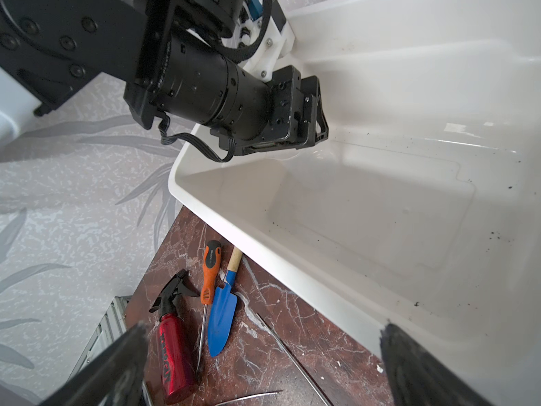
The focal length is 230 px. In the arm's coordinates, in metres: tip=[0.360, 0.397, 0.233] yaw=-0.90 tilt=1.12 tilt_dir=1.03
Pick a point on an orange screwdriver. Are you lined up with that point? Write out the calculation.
Orange screwdriver: at (213, 247)
Going straight down, the gripper lands at: (379, 340)
Offset right in the picture ≈ -0.238 m
Offset up in the picture ≈ 0.142 m
Picture right, in the arm's axes = (cos(yaw), sin(yaw)) = (cos(-0.90), sin(-0.90)) = (0.622, -0.783)
Picture up, in the arm's axes = (-sin(yaw), cos(yaw)) = (0.783, 0.622)
Move = offset right × picture right + offset up × picture up = -0.238 × (0.622, -0.783) + 0.142 × (0.783, 0.622) = (-0.037, 0.275) m
Goal = tip + move = (0.360, 0.397) + (-0.037, 0.275) = (0.323, 0.672) m
Length of the move = √((-0.037)² + 0.275²) = 0.277 m
Lined up (within 0.02 m)? 0.277 ≥ 0.02, so no
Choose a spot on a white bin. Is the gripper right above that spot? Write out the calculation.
White bin: at (429, 224)
Going straight down, the gripper lands at: (379, 340)
Offset right in the picture ≈ 0.079 m
Offset up in the picture ≈ 0.103 m
Picture right, in the arm's axes = (cos(yaw), sin(yaw)) = (cos(-0.90), sin(-0.90)) = (0.622, -0.783)
Picture up, in the arm's axes = (-sin(yaw), cos(yaw)) = (0.783, 0.622)
Move = offset right × picture right + offset up × picture up = 0.079 × (0.622, -0.783) + 0.103 × (0.783, 0.622) = (0.130, 0.002) m
Goal = tip + move = (0.360, 0.397) + (0.130, 0.002) = (0.490, 0.399) m
Length of the move = √(0.130² + 0.002²) = 0.130 m
Lined up (within 0.02 m)? 0.130 ≥ 0.02, so no
